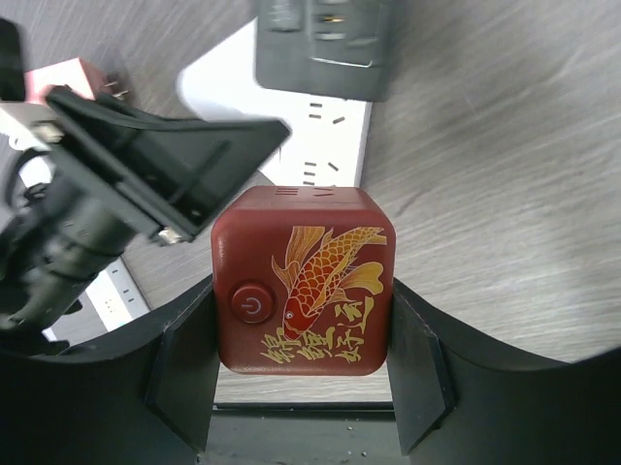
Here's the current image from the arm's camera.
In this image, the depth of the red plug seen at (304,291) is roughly 4.4 inches.
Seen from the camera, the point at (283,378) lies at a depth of 15.2 inches.
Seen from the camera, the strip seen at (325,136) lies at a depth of 9.5 inches.
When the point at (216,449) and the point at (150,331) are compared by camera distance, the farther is the point at (216,449).
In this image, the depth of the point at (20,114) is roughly 7.3 inches.
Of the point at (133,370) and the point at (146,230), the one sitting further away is the point at (146,230).
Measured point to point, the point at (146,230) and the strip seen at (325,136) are 4.8 inches apart.
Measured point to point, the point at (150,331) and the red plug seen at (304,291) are 1.7 inches apart.
